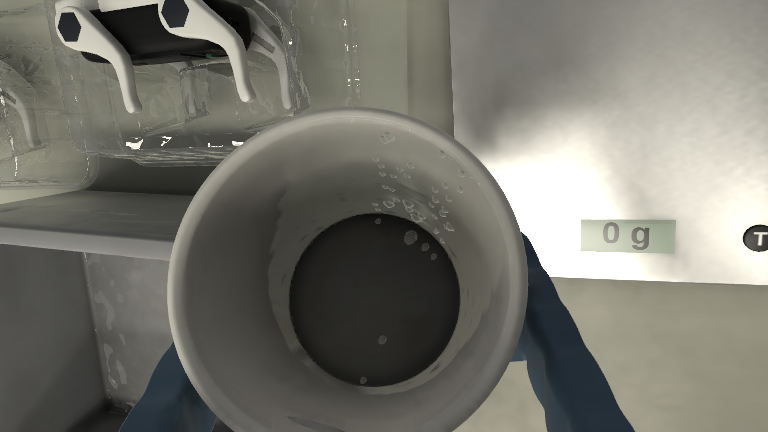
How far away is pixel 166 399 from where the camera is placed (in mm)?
112

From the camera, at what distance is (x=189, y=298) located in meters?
0.111

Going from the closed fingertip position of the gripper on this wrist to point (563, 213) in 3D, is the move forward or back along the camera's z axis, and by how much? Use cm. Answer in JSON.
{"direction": "forward", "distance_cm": 17.8}

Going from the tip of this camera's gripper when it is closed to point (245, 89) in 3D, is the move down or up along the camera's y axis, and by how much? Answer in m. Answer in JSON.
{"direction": "up", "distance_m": 0.109}

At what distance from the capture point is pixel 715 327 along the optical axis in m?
0.361

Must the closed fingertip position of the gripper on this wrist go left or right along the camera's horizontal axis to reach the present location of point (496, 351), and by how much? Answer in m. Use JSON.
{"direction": "right", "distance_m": 0.028}

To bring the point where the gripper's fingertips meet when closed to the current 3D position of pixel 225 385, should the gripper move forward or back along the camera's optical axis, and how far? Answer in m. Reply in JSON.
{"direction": "back", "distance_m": 0.067}

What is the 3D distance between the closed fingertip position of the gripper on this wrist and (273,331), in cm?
3.7

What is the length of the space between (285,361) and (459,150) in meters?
0.092

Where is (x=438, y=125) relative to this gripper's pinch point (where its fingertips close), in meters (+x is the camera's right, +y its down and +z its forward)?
(0.049, -0.097, 0.220)

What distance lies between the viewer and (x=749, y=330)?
1.163ft

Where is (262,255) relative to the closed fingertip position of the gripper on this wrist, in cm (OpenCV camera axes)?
(-3.5, -1.1, -1.7)

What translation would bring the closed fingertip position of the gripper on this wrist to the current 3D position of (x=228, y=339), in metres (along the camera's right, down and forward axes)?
(-0.035, 0.008, -0.049)

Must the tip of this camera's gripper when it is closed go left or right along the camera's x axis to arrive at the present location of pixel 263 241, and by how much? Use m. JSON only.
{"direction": "left", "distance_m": 0.033}

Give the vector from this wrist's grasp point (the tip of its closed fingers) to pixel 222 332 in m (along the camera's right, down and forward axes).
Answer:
(-0.036, 0.006, -0.051)

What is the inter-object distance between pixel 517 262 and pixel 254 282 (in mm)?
87

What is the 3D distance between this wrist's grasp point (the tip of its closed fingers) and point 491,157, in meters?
0.215

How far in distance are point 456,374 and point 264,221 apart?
0.232 feet

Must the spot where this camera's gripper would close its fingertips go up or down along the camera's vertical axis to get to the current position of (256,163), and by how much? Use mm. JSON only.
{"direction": "up", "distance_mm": 36}

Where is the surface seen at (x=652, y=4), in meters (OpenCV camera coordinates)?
(0.169, -0.133, 0.308)
